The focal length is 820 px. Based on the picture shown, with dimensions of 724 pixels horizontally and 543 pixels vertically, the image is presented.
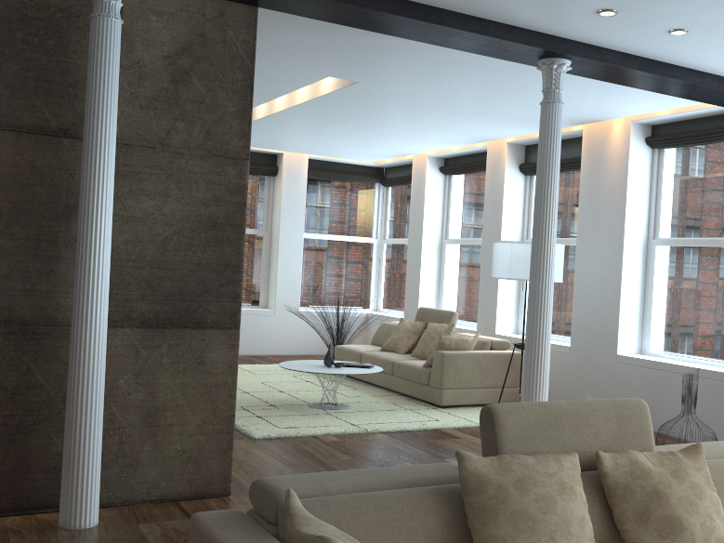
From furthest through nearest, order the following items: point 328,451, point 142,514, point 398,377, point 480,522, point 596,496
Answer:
point 398,377 → point 328,451 → point 142,514 → point 596,496 → point 480,522

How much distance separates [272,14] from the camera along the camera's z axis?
534cm

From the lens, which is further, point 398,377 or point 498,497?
point 398,377

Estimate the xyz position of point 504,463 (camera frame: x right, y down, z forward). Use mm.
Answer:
(480, 648, 2762)

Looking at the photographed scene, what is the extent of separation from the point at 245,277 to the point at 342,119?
4059 millimetres

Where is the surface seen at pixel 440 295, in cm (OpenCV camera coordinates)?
(111, 34, 1171)

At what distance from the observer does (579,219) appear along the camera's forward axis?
8702 mm

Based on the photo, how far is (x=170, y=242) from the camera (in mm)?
4715

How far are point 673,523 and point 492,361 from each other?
18.6 feet

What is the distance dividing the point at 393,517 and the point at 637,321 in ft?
20.5

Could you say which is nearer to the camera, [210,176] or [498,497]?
[498,497]

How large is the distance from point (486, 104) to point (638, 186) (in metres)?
1.82

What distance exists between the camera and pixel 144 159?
15.2 ft

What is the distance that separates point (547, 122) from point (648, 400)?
11.3 feet

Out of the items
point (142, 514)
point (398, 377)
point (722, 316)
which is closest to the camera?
point (142, 514)

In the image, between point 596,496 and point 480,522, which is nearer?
point 480,522

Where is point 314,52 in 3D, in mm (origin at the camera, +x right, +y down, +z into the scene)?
(-355, -1650, 6237)

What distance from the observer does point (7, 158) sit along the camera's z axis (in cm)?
433

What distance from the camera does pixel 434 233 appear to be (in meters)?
11.7

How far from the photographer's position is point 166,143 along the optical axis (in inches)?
185

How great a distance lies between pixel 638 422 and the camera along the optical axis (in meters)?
3.22

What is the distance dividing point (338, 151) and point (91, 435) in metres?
7.85

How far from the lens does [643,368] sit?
7798 mm
